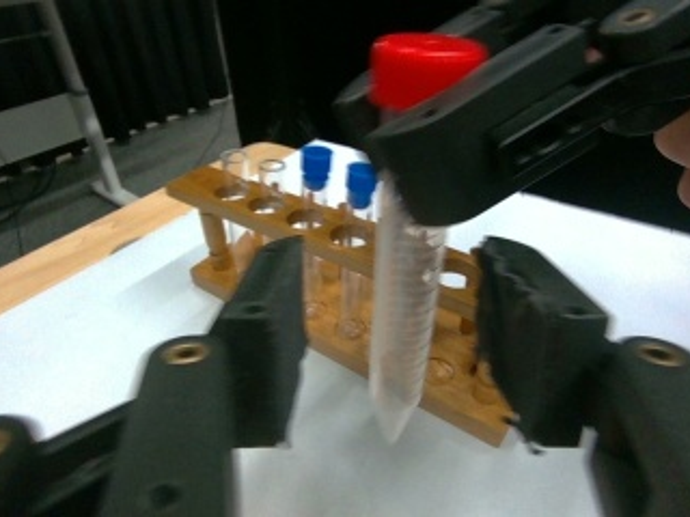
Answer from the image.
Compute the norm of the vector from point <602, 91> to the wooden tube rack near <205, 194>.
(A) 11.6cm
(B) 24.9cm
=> B
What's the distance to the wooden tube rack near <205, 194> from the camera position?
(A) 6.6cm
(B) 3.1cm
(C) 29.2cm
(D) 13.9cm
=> C
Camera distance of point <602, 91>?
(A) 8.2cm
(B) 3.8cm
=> A
